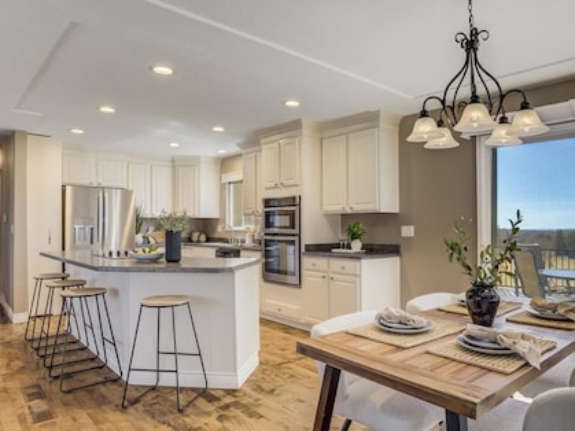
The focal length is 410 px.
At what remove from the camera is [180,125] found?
5088 mm

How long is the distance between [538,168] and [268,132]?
309 cm

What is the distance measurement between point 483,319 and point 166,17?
7.64ft

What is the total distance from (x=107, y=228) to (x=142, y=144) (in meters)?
1.28

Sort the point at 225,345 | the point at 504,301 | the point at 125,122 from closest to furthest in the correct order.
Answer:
the point at 504,301
the point at 225,345
the point at 125,122

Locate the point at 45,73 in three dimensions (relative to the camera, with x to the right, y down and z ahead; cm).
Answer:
(-185, -110, 352)

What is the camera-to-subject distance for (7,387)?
11.1ft

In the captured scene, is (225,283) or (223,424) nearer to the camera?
(223,424)

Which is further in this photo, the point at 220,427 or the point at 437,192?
the point at 437,192

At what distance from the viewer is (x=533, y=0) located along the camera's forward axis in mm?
2074

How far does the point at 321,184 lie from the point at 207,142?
1959 millimetres

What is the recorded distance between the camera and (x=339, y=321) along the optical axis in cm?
198

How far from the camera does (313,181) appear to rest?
16.0 feet

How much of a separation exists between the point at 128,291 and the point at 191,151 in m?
3.85

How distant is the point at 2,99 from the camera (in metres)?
4.21

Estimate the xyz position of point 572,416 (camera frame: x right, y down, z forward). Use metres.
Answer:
(0.81, 0.57, 1.06)

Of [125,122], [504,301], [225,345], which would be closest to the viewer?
[504,301]

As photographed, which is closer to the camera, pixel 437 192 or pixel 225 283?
pixel 225 283

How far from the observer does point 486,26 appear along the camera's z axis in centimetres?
239

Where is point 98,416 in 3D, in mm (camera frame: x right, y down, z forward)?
(-1198, 1297, 2780)

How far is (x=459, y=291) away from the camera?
3807 mm

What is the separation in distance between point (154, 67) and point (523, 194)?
3.26m

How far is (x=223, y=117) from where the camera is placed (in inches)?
184
